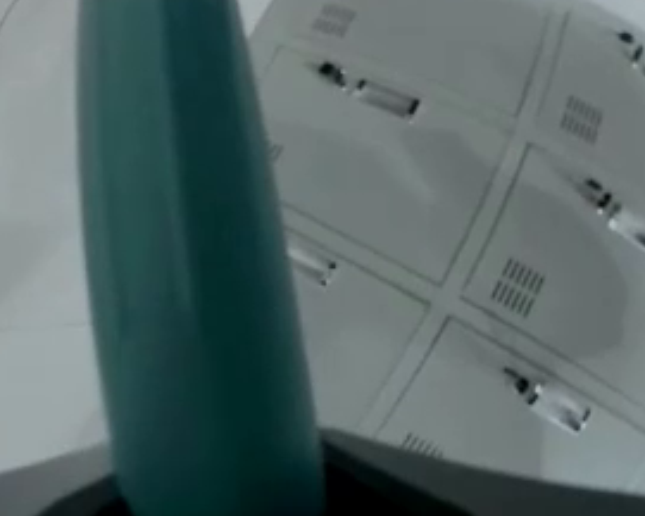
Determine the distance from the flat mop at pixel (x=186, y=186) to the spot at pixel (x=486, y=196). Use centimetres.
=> approximately 51.7 centimeters
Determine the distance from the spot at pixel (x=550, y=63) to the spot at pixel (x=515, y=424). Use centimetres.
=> approximately 54.4 centimeters
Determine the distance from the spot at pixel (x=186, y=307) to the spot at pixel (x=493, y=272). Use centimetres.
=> approximately 50.6 centimeters
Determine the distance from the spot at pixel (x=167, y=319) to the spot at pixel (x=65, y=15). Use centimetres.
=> approximately 42.6 centimeters
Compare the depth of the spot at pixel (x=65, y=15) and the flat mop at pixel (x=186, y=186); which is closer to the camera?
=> the flat mop at pixel (x=186, y=186)
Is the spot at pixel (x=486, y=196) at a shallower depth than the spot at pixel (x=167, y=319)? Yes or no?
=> no
